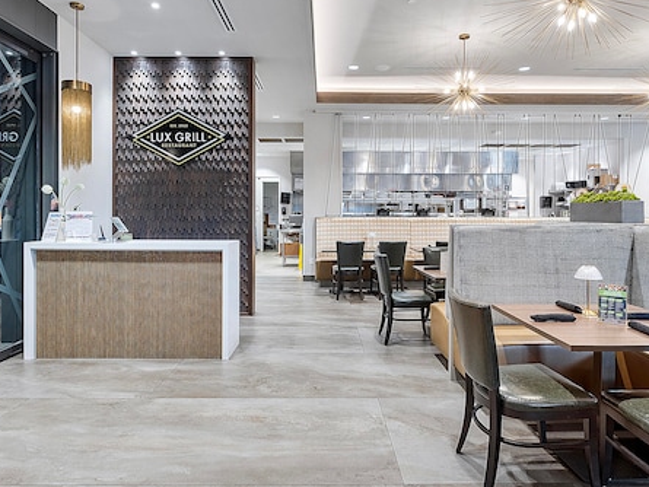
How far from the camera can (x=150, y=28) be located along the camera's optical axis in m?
5.29

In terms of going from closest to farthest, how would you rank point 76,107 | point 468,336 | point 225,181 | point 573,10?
point 468,336 → point 573,10 → point 76,107 → point 225,181

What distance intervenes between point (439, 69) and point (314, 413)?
6265mm

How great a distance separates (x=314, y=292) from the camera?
872 cm

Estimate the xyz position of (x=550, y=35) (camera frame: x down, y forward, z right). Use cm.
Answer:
(-271, 627, 295)

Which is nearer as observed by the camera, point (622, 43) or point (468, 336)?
point (468, 336)

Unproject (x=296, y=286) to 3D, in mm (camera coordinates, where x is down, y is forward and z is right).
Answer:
(800, 9361, -523)

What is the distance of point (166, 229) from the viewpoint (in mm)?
6444

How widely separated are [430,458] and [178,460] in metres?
1.40

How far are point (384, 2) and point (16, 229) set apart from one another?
4.50 m

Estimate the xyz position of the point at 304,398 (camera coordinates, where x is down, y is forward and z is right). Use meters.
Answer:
(1.14, 3.70, -0.15)

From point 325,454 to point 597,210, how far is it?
3.39 meters

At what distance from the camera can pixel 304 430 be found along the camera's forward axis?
3153mm

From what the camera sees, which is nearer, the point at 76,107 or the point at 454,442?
the point at 454,442

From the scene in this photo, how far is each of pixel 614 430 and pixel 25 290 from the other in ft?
15.6

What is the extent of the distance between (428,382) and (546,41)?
5035mm

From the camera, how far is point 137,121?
20.9 feet

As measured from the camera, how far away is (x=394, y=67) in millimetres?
7824

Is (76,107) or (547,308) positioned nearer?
(547,308)

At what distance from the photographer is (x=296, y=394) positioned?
3.79 m

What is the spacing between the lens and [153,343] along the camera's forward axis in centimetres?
469

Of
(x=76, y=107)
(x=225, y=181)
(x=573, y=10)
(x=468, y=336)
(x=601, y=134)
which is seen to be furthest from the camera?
(x=601, y=134)

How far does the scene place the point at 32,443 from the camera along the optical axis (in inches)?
117
